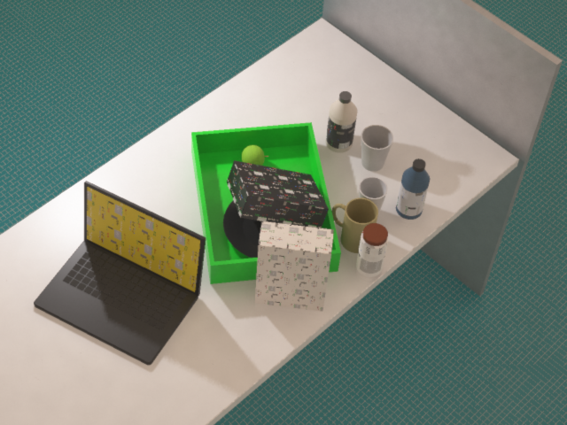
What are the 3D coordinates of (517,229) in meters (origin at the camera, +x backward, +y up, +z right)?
(-3.667, -0.053, 0.726)

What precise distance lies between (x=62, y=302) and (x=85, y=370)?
7.06 inches

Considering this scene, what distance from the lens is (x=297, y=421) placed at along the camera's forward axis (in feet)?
10.59

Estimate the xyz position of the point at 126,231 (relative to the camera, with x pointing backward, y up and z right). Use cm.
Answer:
(-266.7, -4.3, -35.4)

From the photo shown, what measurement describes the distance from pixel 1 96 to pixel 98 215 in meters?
1.37

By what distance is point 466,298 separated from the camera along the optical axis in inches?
137.84

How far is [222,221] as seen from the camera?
2829 mm

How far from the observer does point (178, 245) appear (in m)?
2.61

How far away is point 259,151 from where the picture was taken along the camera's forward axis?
289.4 cm

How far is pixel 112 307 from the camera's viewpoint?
2656mm

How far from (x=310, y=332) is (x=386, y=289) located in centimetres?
88.2

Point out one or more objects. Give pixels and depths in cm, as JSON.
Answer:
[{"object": "jar", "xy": [372, 250], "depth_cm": 266.6}, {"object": "box", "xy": [276, 195], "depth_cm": 269.1}]

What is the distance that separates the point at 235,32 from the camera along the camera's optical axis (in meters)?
4.13

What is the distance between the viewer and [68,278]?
269.6 cm

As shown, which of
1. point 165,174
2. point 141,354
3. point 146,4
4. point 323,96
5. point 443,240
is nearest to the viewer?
point 141,354

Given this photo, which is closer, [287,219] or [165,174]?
[287,219]

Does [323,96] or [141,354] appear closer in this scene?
[141,354]

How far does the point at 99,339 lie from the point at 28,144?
132.4cm
